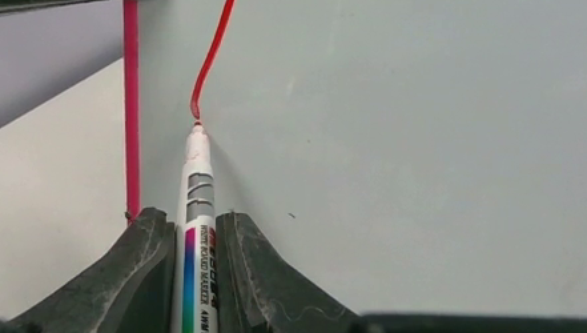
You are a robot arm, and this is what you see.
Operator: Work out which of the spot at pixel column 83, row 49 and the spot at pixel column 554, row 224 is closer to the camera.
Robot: the spot at pixel column 554, row 224
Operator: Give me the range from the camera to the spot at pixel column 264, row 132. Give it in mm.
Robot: 208 millimeters
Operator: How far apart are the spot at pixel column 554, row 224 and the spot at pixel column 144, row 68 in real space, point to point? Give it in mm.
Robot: 147 millimeters
